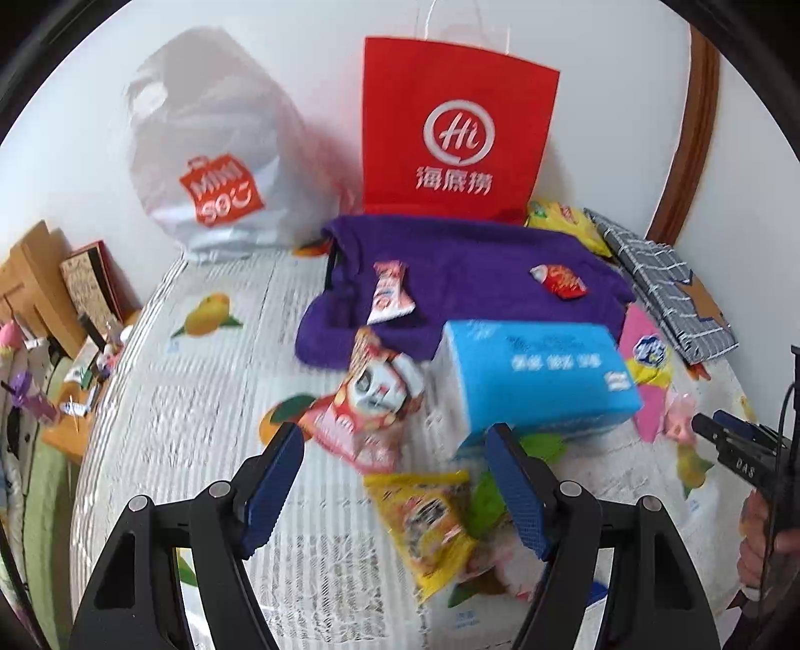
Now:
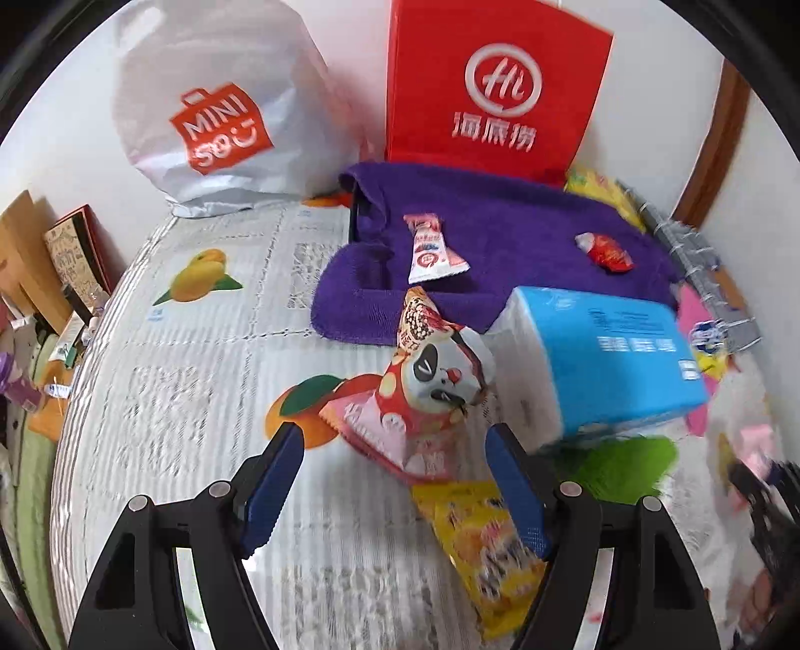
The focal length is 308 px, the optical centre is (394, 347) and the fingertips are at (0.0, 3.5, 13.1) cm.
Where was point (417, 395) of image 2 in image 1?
[357, 404]
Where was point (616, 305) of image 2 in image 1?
[543, 330]
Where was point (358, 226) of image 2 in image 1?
[332, 276]
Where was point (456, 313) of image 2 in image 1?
[402, 345]
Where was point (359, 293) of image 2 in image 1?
[329, 331]
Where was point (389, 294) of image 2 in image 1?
[350, 333]
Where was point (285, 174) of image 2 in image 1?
[276, 229]
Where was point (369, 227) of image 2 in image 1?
[342, 276]
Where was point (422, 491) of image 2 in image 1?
[371, 477]
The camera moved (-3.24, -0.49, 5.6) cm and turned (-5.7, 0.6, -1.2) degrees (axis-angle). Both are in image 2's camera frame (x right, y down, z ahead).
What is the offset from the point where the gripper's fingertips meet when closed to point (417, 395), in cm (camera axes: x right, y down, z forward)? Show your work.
In image 1: (357, 404)
Lens distortion: small
Corrected for the turn = (357, 404) rotated by (5.7, -0.6, 1.2) degrees = (353, 372)
Shift in x = 353 - 417 = -64 px
Pixels from centre = 353 - 394 = -41 px
Depth = (focal length · move right - pixels from centre · move ahead) / shift = (308 · (-3.24) - (-41) · 5.6) / (-64) = (-997.92 - (-229.6)) / (-64) = -768.32 / (-64) = 12.0 cm
Right of the camera = (x - centre x) · depth / focal length = (417 - 394) · 12.0 / 308 = 0.9 cm
Down from the camera = (y - centre y) · depth / focal length = (395 - 347) · 12.0 / 308 = 1.9 cm
Offset = (right, down, depth) - fingertips = (0.9, 1.9, 12.0) - (0.0, 3.5, 13.1) = (0.9, -1.6, -1.1) cm
Between the fingers? no
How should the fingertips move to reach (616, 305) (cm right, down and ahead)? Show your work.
In image 1: (543, 330)
Lens distortion: too large to triangulate
Depth ≈ 15.4 cm
Right of the camera ≈ 13.9 cm
Down from the camera ≈ -2.7 cm
Offset = (right, down, depth) - fingertips = (13.9, -2.7, 15.4) - (0.0, 3.5, 13.1) = (13.9, -6.2, 2.3) cm
Between the fingers? no
